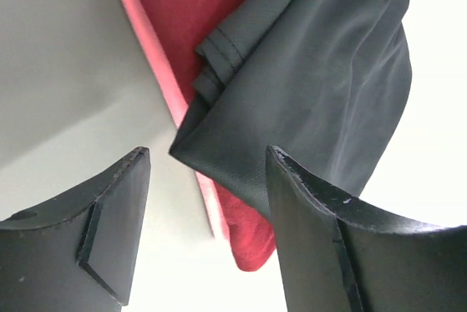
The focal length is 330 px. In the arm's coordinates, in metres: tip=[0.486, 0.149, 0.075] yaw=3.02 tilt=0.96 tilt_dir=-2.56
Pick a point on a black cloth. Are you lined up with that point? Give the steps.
Black cloth: pixel (306, 75)
Going straight down, the gripper lands at: (194, 149)
Gap right in the picture ≈ 0.064 m
Gap up in the picture ≈ 0.029 m
Picture right, in the arm's axes = (cos(yaw), sin(yaw)) = (cos(3.02), sin(3.02)) = (-0.993, 0.121)
Picture up, in the arm's axes = (-sin(yaw), cos(yaw)) = (-0.121, -0.993)
Move = gap right × picture right + gap up × picture up = 0.064 × (-0.993, 0.121) + 0.029 × (-0.121, -0.993) = (-0.067, -0.021) m
New position = tip + move = (0.486, 0.149) + (-0.067, -0.021) = (0.419, 0.128) m
Length of the move = √((-0.067)² + (-0.021)²) = 0.070 m
Lined up (within 0.02 m)? 0.070 ≥ 0.02, so no
